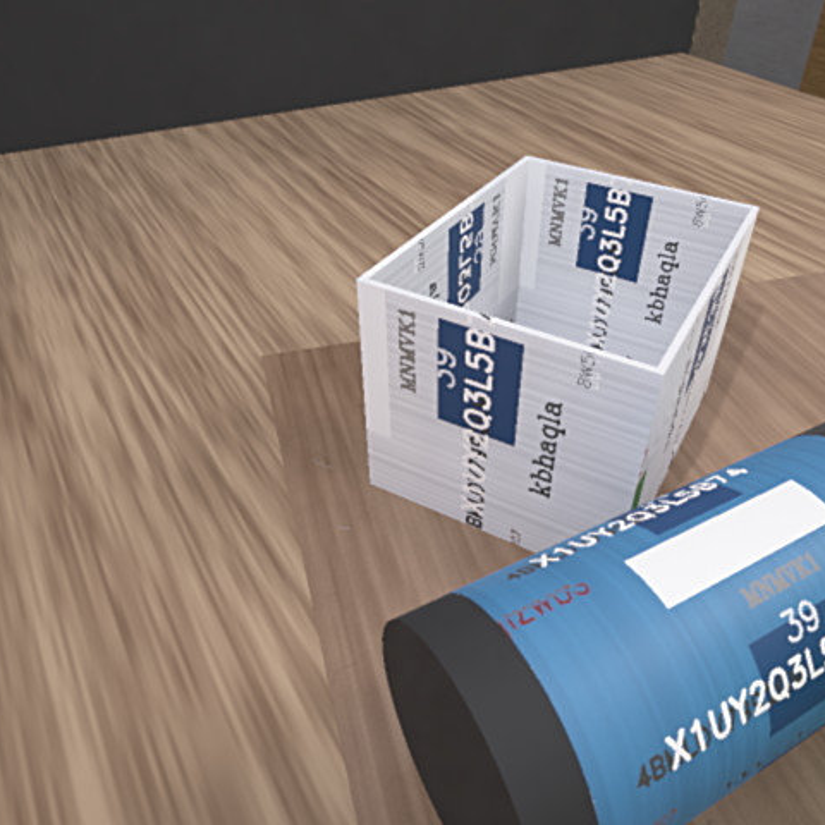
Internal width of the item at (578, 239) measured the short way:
0.092 m
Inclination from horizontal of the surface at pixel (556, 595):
12°
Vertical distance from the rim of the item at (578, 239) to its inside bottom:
0.084 m
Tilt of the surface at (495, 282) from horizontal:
90°
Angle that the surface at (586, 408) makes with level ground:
90°
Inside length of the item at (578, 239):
0.120 m
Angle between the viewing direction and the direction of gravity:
51°
